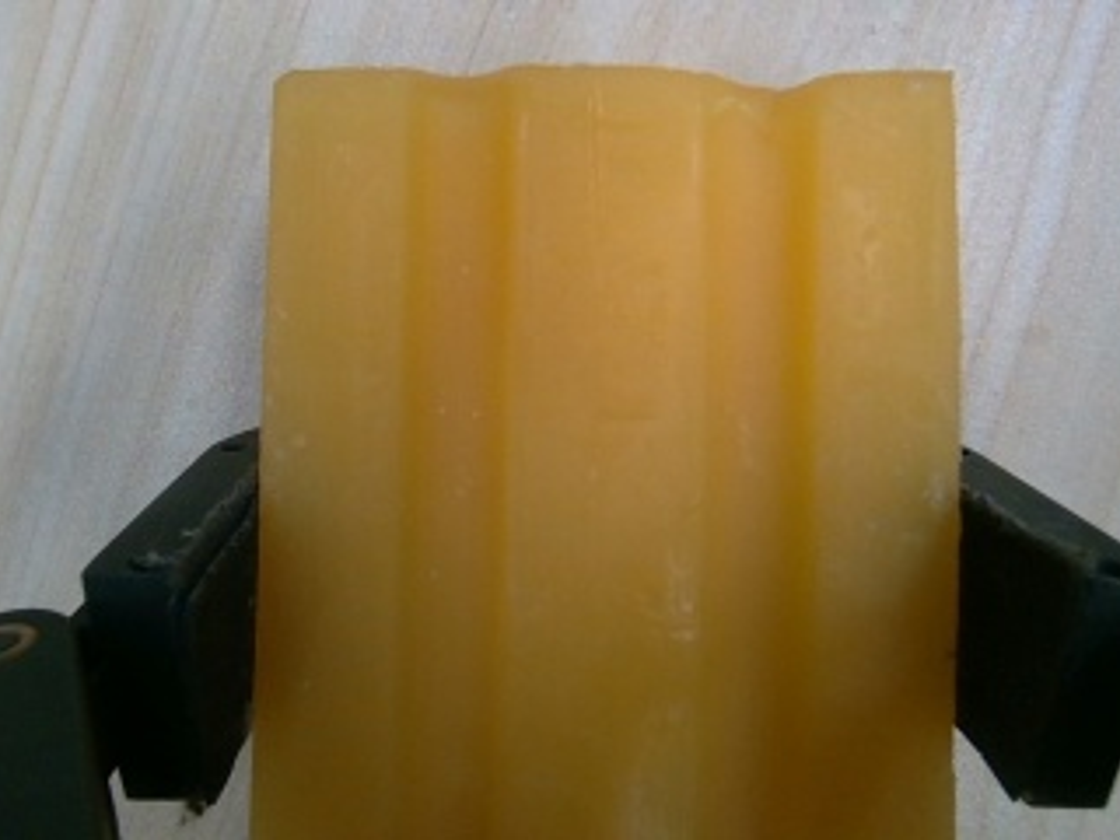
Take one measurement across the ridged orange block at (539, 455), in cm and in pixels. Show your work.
Actual span ~ 6.6 cm
Endpoints: (264, 455), (957, 455)
Apparent span = 957 - 264 = 693 px
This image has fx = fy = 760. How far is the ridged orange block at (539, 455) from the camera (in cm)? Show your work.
Distance from the camera = focal length * actual span / apparent span = 760 * 6.6 / 693 = 7.2 cm
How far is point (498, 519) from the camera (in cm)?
7.0
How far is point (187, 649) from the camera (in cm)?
6.6
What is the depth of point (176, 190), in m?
0.11
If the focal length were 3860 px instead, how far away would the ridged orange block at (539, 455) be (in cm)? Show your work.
Distance from the camera = focal length * actual span / apparent span = 3860 * 6.6 / 693 = 36.8 cm
